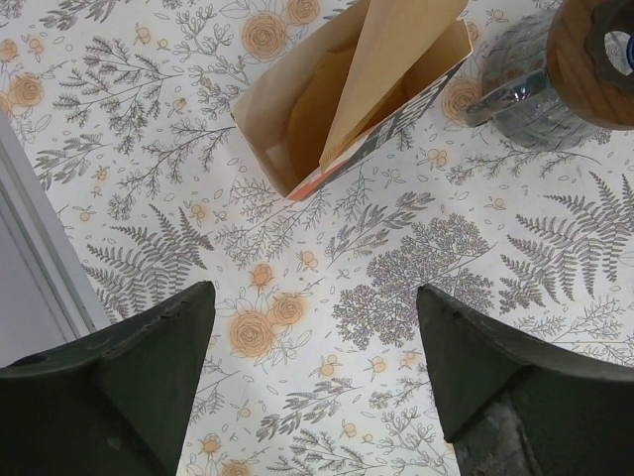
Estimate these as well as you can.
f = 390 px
The approach-axis offset between the TCP and the box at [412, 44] is 4 inches.
Relative to the end effector, the box falls on the right.
